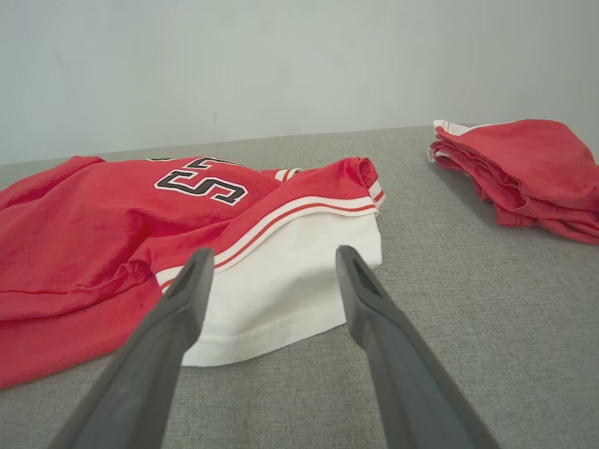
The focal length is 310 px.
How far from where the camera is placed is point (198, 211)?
22.4cm

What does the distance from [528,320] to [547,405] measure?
0.051 metres

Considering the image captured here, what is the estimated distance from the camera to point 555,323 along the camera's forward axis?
18.5 cm

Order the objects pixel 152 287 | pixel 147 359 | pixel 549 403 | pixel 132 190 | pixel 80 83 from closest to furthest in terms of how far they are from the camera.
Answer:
pixel 147 359
pixel 549 403
pixel 152 287
pixel 132 190
pixel 80 83

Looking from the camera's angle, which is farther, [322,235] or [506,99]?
[506,99]

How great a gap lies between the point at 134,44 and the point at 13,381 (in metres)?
0.571

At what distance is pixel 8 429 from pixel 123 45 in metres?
0.601

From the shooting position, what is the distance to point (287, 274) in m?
0.174

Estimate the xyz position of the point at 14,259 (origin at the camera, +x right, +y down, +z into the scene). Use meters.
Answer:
(-0.226, 0.027, 0.224)

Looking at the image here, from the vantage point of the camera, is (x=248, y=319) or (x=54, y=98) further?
(x=54, y=98)

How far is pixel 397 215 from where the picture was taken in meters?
0.267

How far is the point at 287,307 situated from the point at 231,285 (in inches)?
1.44

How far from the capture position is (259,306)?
16.9 cm

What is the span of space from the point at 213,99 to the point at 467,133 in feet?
1.508

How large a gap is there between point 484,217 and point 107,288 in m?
0.298

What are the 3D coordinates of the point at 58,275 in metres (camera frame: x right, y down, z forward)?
(-0.177, 0.037, 0.210)

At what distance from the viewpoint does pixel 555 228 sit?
0.234m

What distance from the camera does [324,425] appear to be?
0.148m

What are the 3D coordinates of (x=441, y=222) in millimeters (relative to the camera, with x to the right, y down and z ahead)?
(118, -2, 259)

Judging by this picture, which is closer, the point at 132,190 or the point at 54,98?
the point at 132,190

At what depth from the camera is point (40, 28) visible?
0.514m

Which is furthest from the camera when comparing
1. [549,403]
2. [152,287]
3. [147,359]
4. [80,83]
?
[80,83]

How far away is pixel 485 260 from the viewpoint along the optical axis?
0.735 ft
